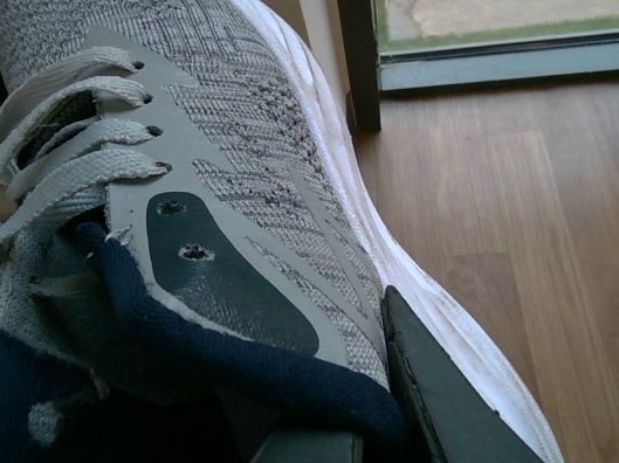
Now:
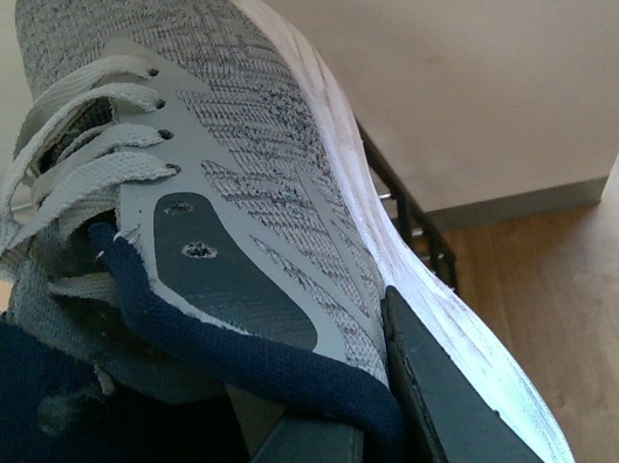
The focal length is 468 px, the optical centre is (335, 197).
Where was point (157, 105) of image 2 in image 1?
moved
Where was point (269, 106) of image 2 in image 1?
moved
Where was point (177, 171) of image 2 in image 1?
moved
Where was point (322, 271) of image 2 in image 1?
moved
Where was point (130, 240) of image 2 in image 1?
on the gripper
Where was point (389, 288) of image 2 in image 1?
on the gripper
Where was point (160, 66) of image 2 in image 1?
moved
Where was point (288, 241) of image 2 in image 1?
moved
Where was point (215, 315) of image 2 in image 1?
on the gripper
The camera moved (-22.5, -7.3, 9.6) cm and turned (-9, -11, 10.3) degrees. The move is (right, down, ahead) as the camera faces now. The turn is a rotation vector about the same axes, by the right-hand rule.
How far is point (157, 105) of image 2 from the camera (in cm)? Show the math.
Same point in image 1: it moved, so can't triangulate
Estimated depth ≈ 10.6 cm
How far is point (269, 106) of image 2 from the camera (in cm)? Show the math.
Same point in image 1: it moved, so can't triangulate
Estimated depth ≈ 11.6 cm
